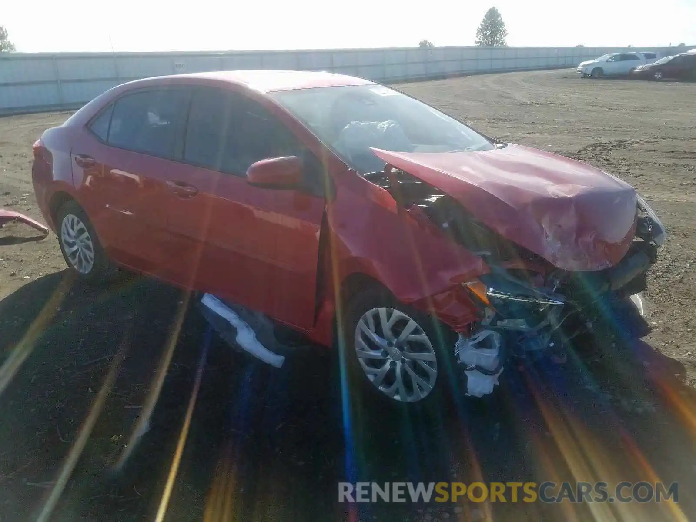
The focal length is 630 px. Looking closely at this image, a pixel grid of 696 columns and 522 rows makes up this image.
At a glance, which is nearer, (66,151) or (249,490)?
(249,490)

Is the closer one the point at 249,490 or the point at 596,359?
the point at 249,490

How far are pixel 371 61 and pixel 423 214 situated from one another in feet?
121

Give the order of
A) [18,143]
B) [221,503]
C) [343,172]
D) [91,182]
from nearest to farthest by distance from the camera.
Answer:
[221,503], [343,172], [91,182], [18,143]

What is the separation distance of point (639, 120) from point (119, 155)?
46.2ft

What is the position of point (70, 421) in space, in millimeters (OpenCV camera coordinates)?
(-1537, 891, 3512)

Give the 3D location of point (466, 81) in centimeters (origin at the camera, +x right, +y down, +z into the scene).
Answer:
(637, -966, 3403)

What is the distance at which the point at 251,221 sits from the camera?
3.78m

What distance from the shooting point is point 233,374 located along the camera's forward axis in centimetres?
395

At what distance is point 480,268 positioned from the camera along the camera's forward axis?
2982 mm

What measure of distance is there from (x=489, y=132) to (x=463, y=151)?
10.4 metres

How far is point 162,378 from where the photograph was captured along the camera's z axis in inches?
155

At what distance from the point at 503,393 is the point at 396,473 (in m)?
0.92

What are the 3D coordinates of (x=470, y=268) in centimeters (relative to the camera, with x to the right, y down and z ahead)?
(58, 3, 299)

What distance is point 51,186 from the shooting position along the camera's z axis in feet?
17.9

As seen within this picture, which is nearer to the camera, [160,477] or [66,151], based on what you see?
[160,477]

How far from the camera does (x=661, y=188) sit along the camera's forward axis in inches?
328

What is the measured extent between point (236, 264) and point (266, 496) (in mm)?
1543

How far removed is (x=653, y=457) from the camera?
3.03 meters

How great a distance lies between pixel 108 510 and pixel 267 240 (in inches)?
64.1

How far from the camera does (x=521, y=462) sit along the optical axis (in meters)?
3.05

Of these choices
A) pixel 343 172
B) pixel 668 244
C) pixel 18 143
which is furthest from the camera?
pixel 18 143

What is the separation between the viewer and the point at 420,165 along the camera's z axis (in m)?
3.44
